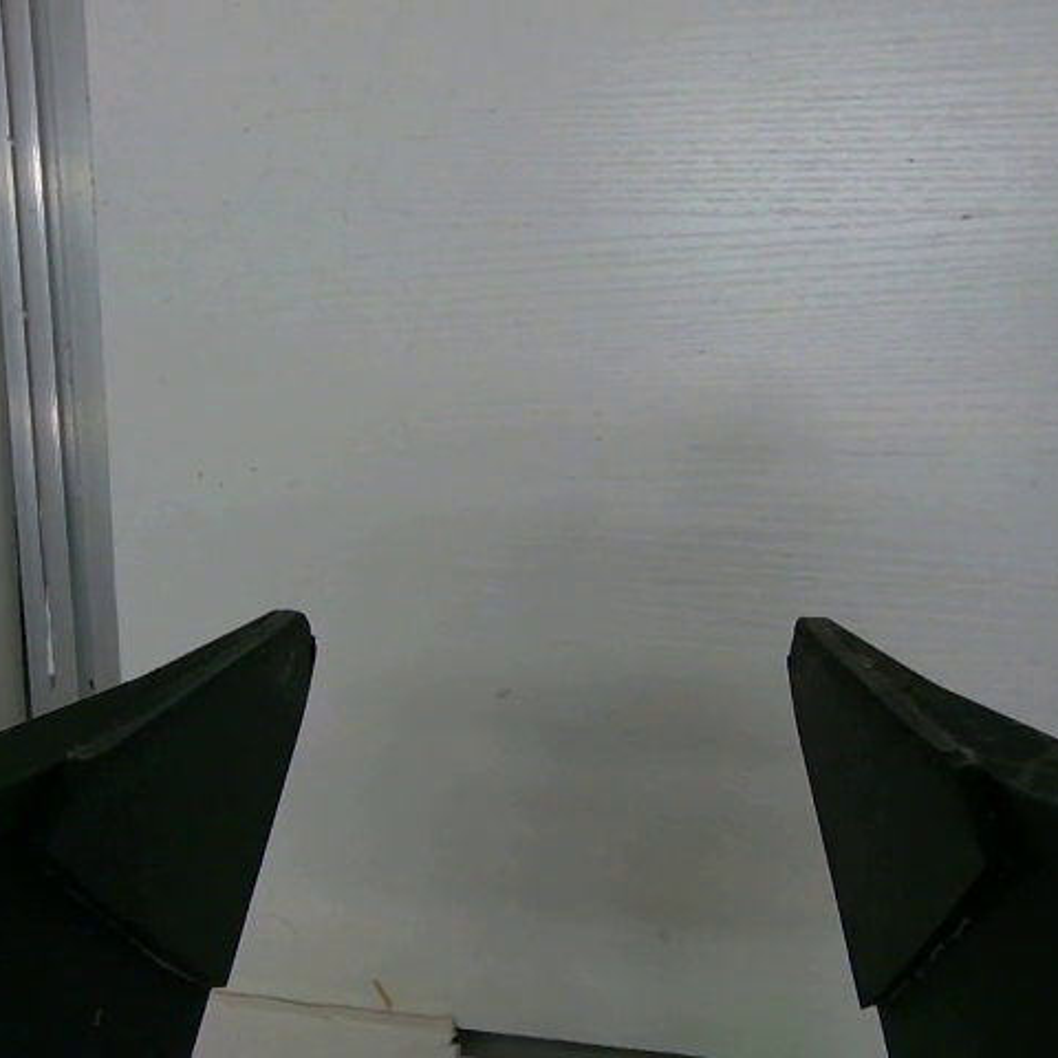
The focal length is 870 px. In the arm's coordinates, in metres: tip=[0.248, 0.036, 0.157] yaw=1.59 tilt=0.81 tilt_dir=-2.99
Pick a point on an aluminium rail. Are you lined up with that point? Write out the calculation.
Aluminium rail: at (42, 375)
Spot straight below the gripper: (624, 550)
Gap right in the image ≈ -0.245 m
Gap up in the image ≈ 0.066 m
Image right, in the arm's axes = (cos(yaw), sin(yaw)) = (cos(1.59), sin(1.59)) = (-0.019, 1.000)
Image up, in the arm's axes = (-sin(yaw), cos(yaw)) = (-1.000, -0.019)
Move = gap right × image right + gap up × image up = -0.245 × (-0.019, 1.000) + 0.066 × (-1.000, -0.019) = (-0.061, -0.246) m
Goal = tip + move = (0.248, 0.036) + (-0.061, -0.246) = (0.187, -0.210) m
Distance to move = √((-0.061)² + (-0.246)²) = 0.253 m
Lined up (within 0.02 m)? 0.253 ≥ 0.02, so no
